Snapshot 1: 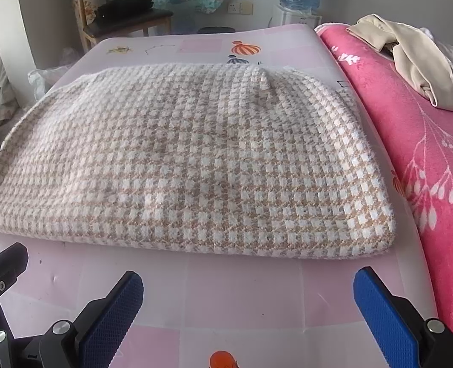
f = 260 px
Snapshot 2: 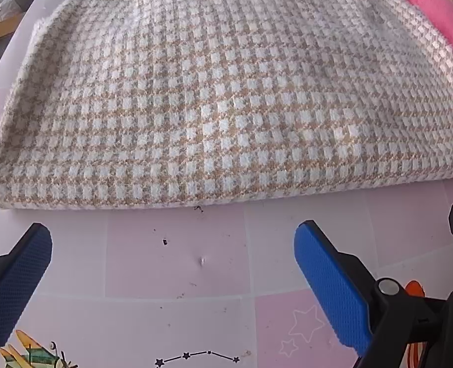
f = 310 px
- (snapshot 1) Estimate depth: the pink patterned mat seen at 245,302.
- The distance between the camera and the pink patterned mat seen at 245,302 comes out to 19.6cm.
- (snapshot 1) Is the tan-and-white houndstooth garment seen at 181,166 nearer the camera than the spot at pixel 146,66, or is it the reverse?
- Checking the tan-and-white houndstooth garment seen at 181,166 against the spot at pixel 146,66, the one with less depth is the tan-and-white houndstooth garment seen at 181,166.
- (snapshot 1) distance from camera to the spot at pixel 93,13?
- Measured from the camera, the spot at pixel 93,13 is 113.6cm away.
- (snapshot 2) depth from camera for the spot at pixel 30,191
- The distance between the camera and the spot at pixel 30,191 comes out to 17.6cm.
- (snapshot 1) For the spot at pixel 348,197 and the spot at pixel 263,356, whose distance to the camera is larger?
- From the camera's viewpoint, the farther of the spot at pixel 348,197 and the spot at pixel 263,356 is the spot at pixel 348,197.
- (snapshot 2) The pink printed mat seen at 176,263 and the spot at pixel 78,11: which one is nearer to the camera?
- Looking at the pink printed mat seen at 176,263 and the spot at pixel 78,11, the camera sits closer to the pink printed mat seen at 176,263.
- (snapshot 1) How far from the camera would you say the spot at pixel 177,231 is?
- The spot at pixel 177,231 lies at roughly 20.2cm from the camera.
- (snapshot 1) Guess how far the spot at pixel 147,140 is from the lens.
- The spot at pixel 147,140 sits 23.9cm from the camera.
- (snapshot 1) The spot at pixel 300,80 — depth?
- The camera sees the spot at pixel 300,80 at a depth of 33.9cm.
